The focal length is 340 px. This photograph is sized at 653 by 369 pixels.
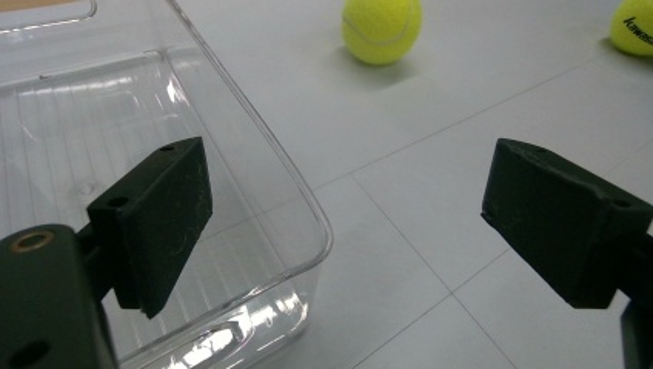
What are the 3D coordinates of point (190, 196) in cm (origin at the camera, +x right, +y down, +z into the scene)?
(-3.6, 0.3, 8.9)

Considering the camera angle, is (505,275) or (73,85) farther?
(73,85)

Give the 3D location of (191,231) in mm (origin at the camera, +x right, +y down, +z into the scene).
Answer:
(-36, 13, 89)

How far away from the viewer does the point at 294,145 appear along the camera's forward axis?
226mm

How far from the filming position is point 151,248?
0.071m

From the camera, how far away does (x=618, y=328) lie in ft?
0.558

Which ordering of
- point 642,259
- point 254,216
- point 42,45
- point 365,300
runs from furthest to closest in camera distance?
point 42,45 > point 254,216 > point 365,300 > point 642,259

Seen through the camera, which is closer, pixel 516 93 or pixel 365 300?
pixel 365 300

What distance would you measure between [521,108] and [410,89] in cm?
9.4

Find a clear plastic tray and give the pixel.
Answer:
(254, 154)

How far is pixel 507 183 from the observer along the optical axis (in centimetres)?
9.0

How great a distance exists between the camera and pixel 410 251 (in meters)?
0.185

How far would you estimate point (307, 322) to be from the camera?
6.19 inches

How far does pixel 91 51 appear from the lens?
0.869 feet

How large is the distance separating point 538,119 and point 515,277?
0.154 m

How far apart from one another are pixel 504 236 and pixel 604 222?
0.030m

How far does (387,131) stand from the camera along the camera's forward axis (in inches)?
9.59

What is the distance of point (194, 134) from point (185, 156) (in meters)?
0.146
